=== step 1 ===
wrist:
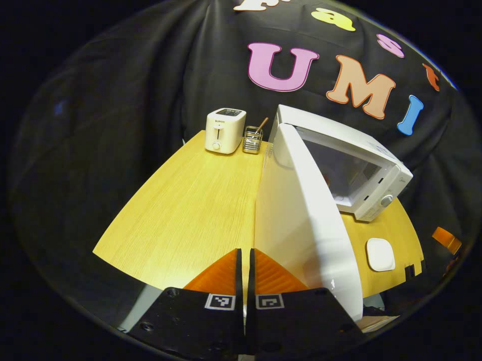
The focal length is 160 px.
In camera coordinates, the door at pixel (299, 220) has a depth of 130 millimeters.
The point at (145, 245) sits 291 millimeters from the camera.
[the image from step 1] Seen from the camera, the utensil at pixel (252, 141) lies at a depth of 693 millimeters.
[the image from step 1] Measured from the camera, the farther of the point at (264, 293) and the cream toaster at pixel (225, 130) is the cream toaster at pixel (225, 130).
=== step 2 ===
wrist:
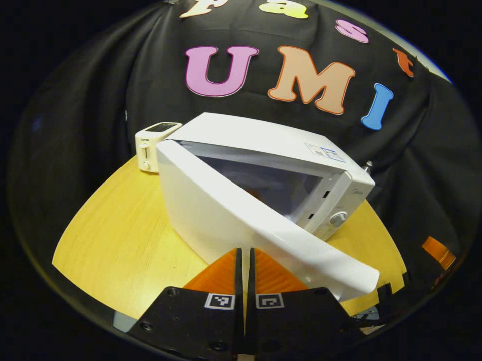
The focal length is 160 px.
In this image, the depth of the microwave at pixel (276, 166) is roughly 263 millimeters.
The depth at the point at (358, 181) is 249 millimeters.
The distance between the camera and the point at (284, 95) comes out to 570 millimeters.
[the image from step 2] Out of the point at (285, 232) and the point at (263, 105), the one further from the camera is the point at (263, 105).
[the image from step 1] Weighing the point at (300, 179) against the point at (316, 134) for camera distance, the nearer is the point at (300, 179).
